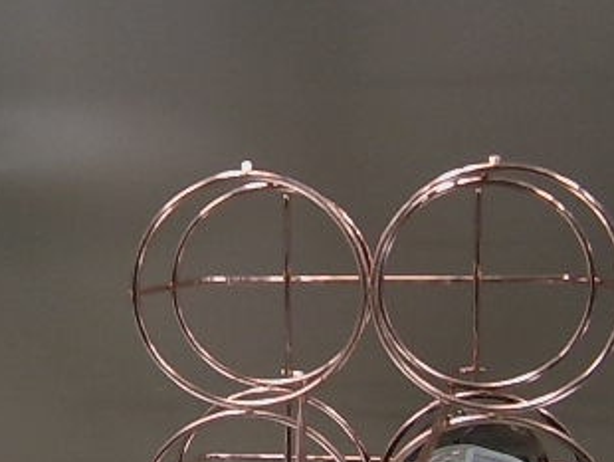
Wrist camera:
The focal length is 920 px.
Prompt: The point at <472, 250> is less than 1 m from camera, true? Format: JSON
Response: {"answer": true}

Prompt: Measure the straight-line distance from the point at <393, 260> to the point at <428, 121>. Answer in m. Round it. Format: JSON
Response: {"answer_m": 0.09}

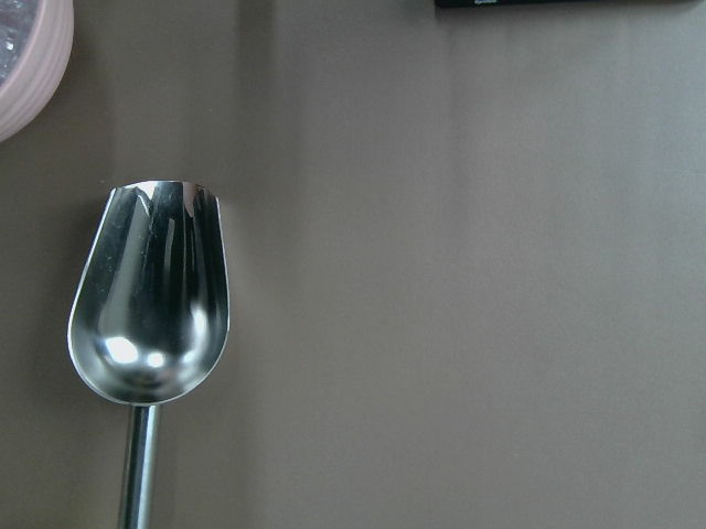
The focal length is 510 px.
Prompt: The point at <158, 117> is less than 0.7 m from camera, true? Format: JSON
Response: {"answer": true}

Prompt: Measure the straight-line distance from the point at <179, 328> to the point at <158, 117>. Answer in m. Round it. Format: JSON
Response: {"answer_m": 0.15}

